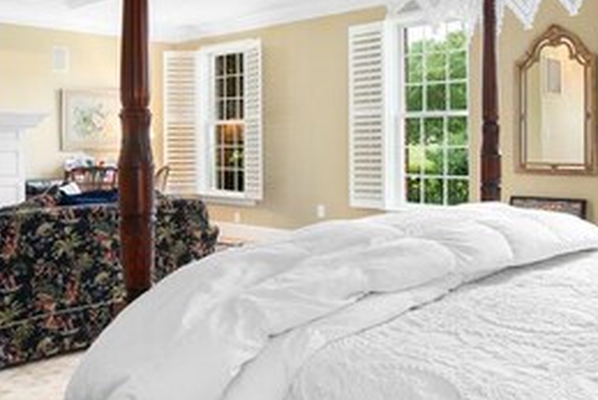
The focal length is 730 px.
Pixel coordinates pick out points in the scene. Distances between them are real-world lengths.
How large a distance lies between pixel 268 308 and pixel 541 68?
14.0 feet

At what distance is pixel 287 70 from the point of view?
753 cm

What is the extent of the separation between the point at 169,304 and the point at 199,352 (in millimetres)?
192

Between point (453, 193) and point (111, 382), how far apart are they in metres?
4.96

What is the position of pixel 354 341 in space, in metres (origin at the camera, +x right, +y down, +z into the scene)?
(0.11, 0.29, 1.55)

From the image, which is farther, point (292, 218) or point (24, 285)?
point (292, 218)

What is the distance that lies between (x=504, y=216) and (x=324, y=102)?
4887 mm

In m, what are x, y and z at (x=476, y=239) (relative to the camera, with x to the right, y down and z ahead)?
(0.51, 0.11, 2.12)

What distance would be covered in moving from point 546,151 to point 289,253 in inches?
155

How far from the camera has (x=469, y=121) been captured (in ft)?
19.7

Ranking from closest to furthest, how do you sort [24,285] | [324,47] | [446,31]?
[24,285]
[446,31]
[324,47]

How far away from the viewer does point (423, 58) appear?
6.46 m

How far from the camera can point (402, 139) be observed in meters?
6.63

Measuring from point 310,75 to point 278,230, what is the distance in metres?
1.67

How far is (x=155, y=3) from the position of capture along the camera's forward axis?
22.9 feet

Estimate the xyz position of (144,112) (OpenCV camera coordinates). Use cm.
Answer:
(-43, -25, 200)

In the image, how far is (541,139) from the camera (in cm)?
533

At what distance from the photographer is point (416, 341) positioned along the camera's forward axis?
153 centimetres

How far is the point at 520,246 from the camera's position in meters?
2.27

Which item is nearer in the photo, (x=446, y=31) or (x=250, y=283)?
(x=250, y=283)

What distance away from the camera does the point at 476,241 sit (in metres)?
2.11

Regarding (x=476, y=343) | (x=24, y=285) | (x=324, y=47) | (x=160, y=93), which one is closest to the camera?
(x=476, y=343)
